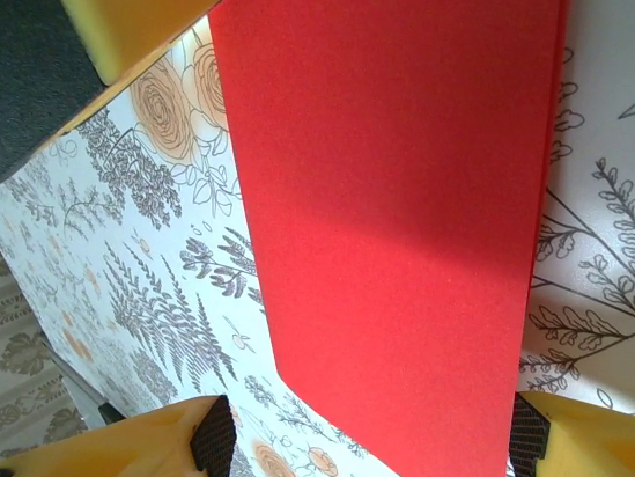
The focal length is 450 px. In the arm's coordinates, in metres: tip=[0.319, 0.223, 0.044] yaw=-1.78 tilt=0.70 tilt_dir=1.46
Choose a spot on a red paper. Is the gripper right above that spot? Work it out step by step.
Red paper: at (389, 90)
Going straight down, the gripper lands at: (444, 339)
Gap right in the image ≈ -0.019 m
Gap up in the image ≈ 0.058 m
Image right, in the arm's axes = (cos(yaw), sin(yaw)) = (cos(-1.78), sin(-1.78)) = (-0.208, -0.978)
Image up, in the arm's axes = (-sin(yaw), cos(yaw)) = (0.978, -0.208)
Move = gap right * image right + gap up * image up = -0.019 * (-0.208, -0.978) + 0.058 * (0.978, -0.208) = (0.061, 0.007) m
New position = tip + move = (0.319, 0.223) + (0.061, 0.007) = (0.380, 0.230) m
Distance to move = sqrt(0.061^2 + 0.007^2) = 0.061 m
Lined up (within 0.02 m)? 0.061 >= 0.02, so no
